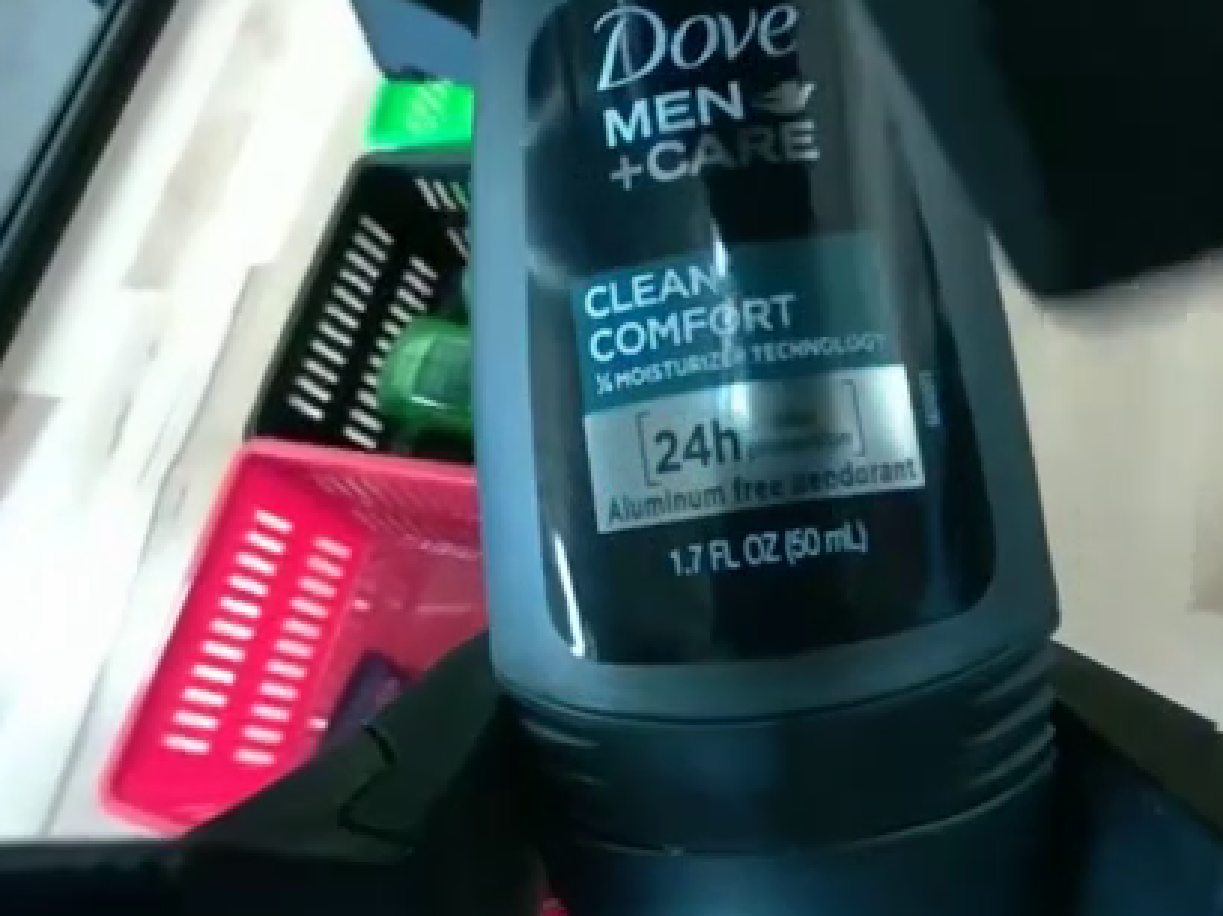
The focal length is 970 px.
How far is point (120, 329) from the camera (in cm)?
42.0
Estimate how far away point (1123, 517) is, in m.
0.260
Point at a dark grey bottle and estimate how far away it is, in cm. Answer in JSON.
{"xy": [777, 616], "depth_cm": 6.8}
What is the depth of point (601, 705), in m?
0.071
